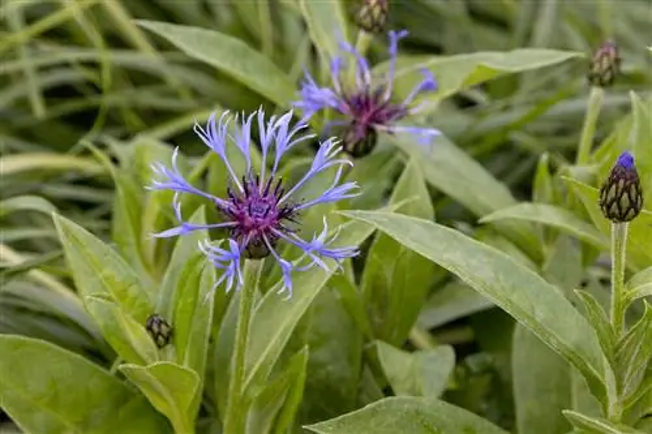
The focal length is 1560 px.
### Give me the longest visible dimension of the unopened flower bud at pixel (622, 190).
0.020m

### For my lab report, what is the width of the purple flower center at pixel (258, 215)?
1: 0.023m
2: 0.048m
1: 0.023m

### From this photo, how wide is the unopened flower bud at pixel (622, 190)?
0.012m

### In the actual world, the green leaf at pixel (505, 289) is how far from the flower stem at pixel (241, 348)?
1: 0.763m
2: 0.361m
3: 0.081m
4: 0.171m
3: 0.081m

